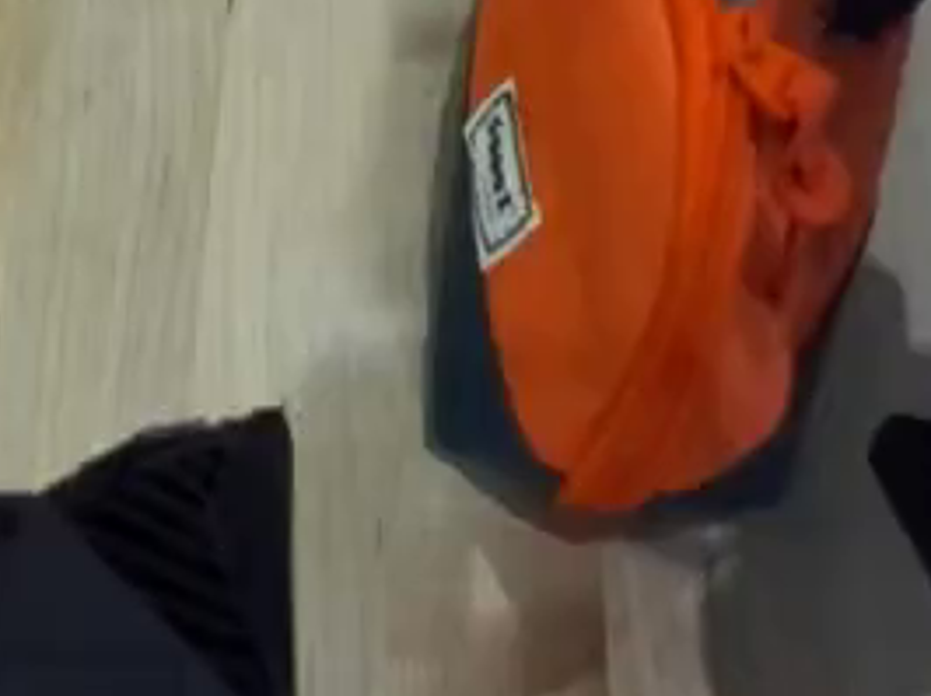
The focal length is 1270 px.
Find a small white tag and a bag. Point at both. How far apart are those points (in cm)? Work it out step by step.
Small white tag: at (505, 215), depth: about 26.5 cm
Bag: at (663, 148), depth: about 22.2 cm
Offset across the image: about 2.2 cm
Depth offset = 26.5 - 22.2 = 4.3 cm
Distance = sqrt(offset across the image^2 + depth offset^2) = sqrt(2.2^2 + 4.3^2) = 4.8 cm
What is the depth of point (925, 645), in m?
0.266
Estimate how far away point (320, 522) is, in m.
0.274
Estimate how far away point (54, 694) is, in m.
0.119
